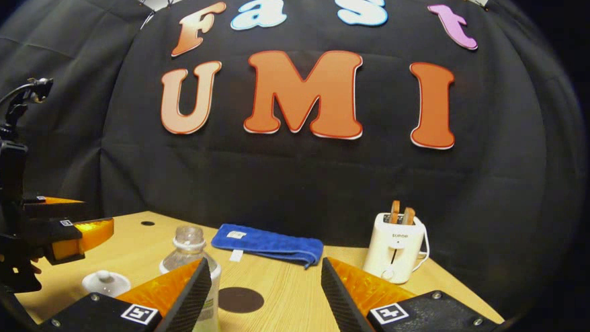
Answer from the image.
Operator: Find a bottle and give the pixel.
Robot: (192, 250)
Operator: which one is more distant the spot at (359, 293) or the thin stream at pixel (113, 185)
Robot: Not visible
